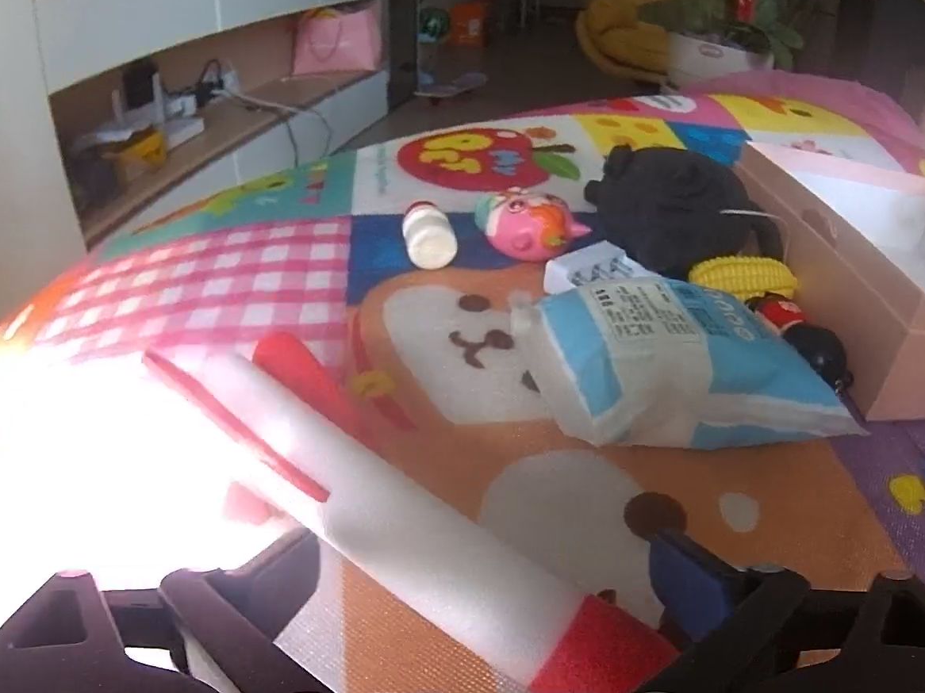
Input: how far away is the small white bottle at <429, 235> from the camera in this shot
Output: roughly 30.1 centimeters
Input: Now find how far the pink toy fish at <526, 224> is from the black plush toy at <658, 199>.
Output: roughly 7.0 centimeters
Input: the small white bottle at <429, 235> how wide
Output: roughly 2.5 centimeters
